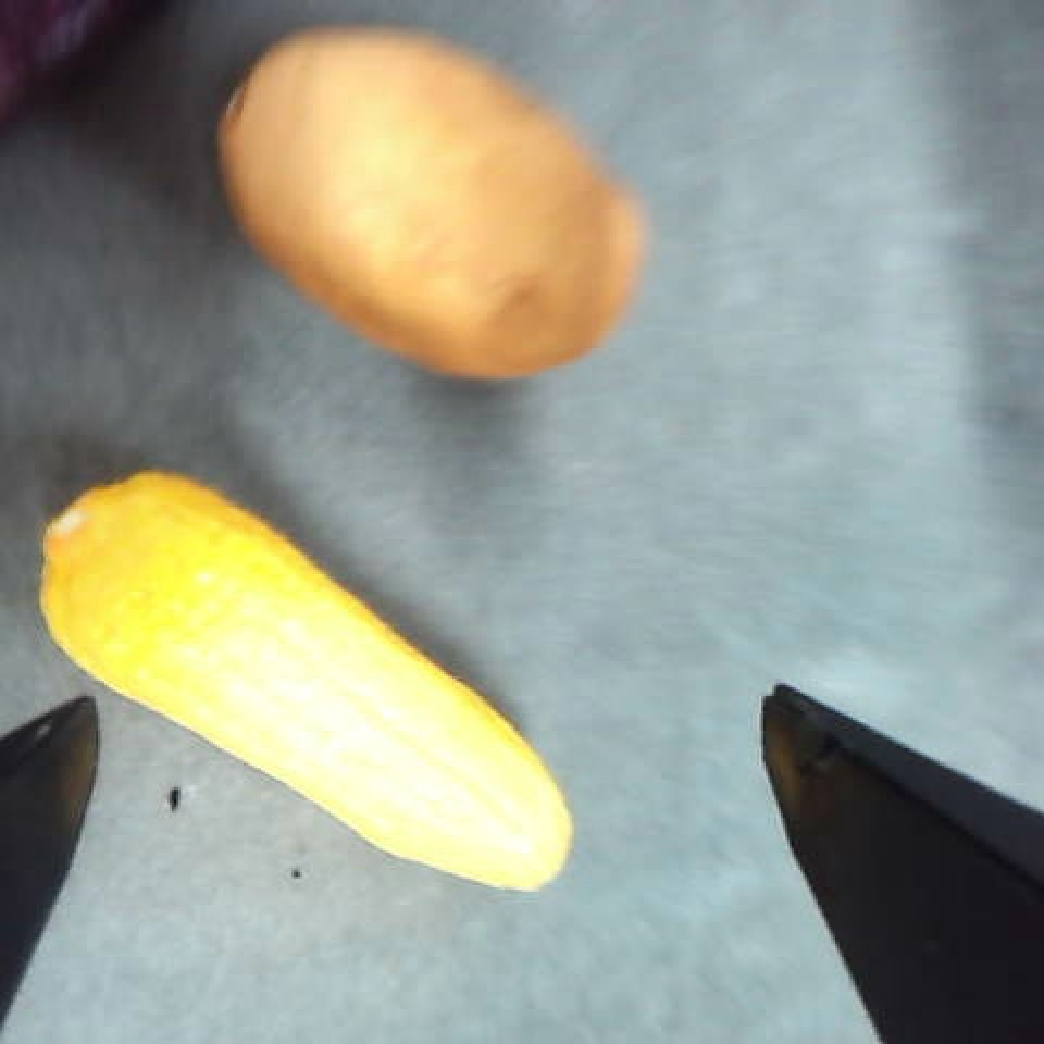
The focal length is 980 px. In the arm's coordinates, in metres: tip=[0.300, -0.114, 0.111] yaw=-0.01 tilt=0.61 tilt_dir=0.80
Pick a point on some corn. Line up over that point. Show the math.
Corn: pixel (299, 677)
Spot straight below the gripper: (297, 687)
Offset right in the image: about 0.000 m
Offset up in the image: about 0.002 m
Image right, in the arm's axes = (cos(yaw), sin(yaw)) = (cos(-0.01), sin(-0.01)) = (1.000, -0.010)
Image up, in the arm's axes = (-sin(yaw), cos(yaw)) = (0.010, 1.000)
Move = offset right * image right + offset up * image up = 0.000 * (1.000, -0.010) + 0.002 * (0.010, 1.000) = (0.000, 0.002) m
Goal = tip + move = (0.300, -0.114) + (0.000, 0.002) = (0.300, -0.112) m
Distance to move = sqrt(0.000^2 + 0.002^2) = 0.002 m
Lined up to begin with (within 0.02 m)? 0.002 < 0.02, so yes
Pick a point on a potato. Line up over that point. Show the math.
Potato: pixel (431, 199)
Spot straight below the gripper: (297, 687)
Offset right in the image: about 0.020 m
Offset up in the image: about 0.091 m
Image right, in the arm's axes = (cos(yaw), sin(yaw)) = (cos(-0.01), sin(-0.01)) = (1.000, -0.010)
Image up, in the arm's axes = (-sin(yaw), cos(yaw)) = (0.010, 1.000)
Move = offset right * image right + offset up * image up = 0.020 * (1.000, -0.010) + 0.091 * (0.010, 1.000) = (0.021, 0.091) m
Goal = tip + move = (0.300, -0.114) + (0.021, 0.091) = (0.321, -0.023) m
Distance to move = sqrt(0.021^2 + 0.091^2) = 0.093 m
Lined up to begin with (within 0.02 m)? 0.093 >= 0.02, so no
